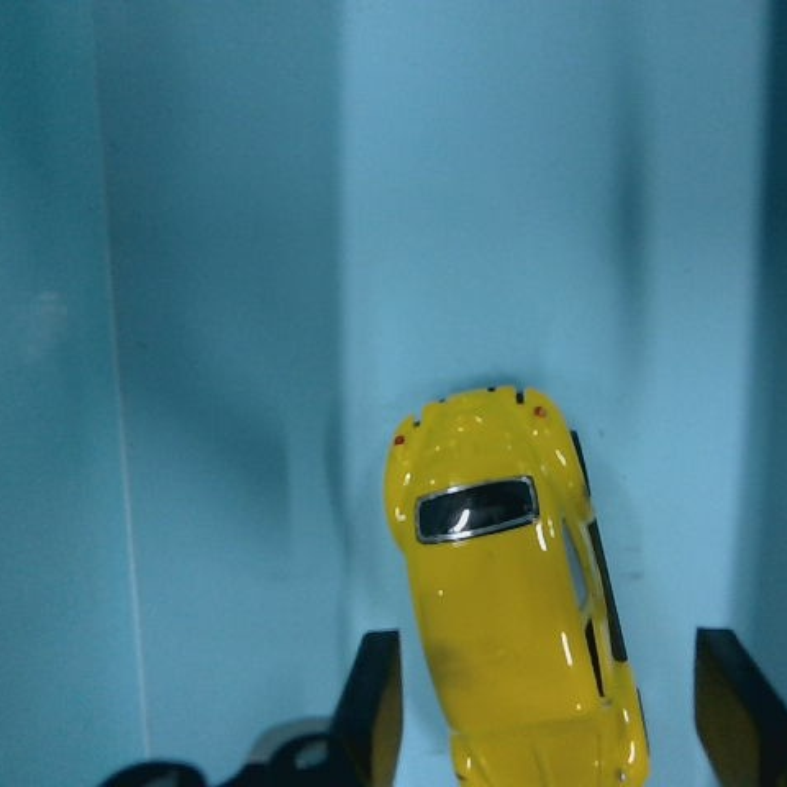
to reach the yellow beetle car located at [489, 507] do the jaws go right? nope
